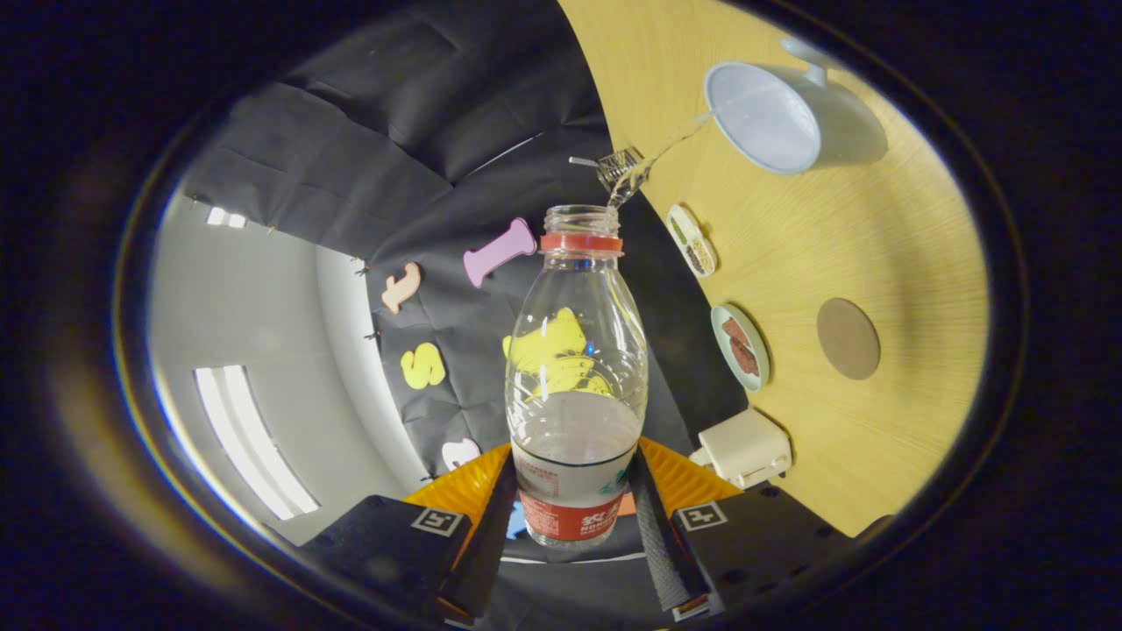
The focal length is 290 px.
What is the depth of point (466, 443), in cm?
103.9
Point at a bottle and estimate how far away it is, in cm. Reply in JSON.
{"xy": [578, 340], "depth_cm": 9.5}
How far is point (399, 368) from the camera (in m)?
1.201
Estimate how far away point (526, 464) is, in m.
0.106
